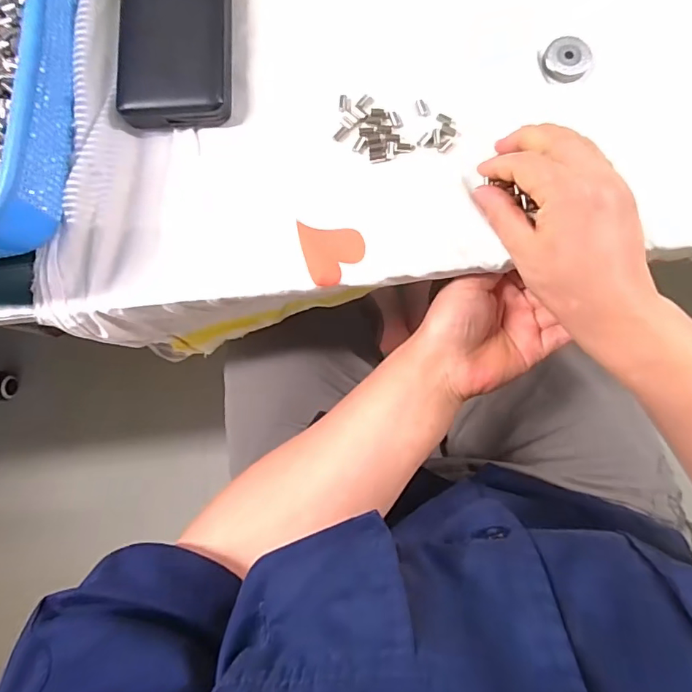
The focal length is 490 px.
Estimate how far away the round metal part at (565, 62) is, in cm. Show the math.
Edges: (537, 60), (593, 60)
Physical span ≈ 3.7 cm
Span in pixels = 593 - 537 = 56 px
Depth = focal length × physical span / span in pixels = 490 × 3.7 / 56 = 32.4 cm
